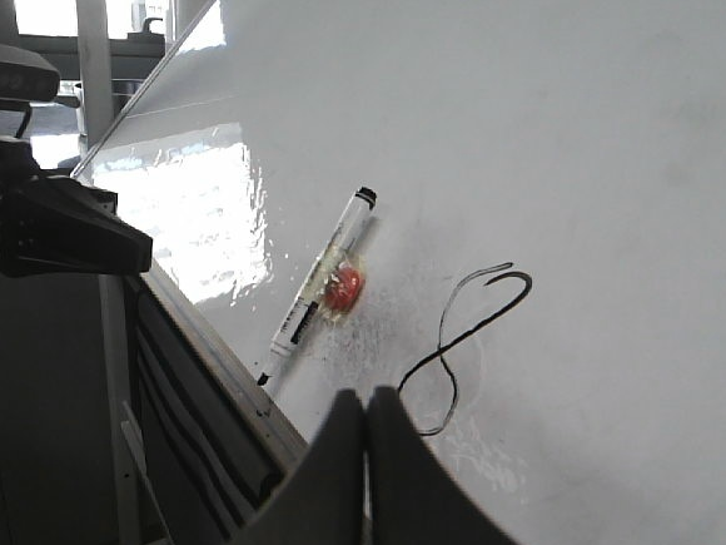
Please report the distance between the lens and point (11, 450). 1063 millimeters
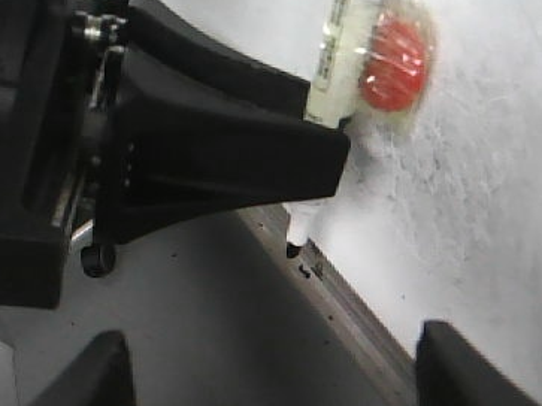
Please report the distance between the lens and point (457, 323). 232 millimeters
